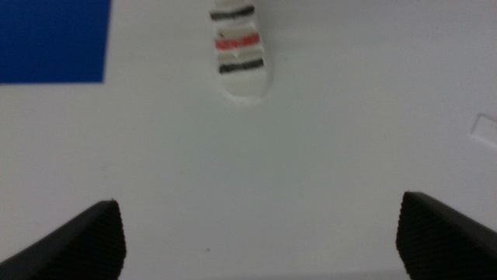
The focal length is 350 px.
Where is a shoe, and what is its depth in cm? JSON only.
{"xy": [241, 54], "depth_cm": 30.7}
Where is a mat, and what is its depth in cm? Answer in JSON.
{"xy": [50, 39], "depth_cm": 35.9}
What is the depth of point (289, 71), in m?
0.343
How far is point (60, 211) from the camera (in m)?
0.326
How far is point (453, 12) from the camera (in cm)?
34.7
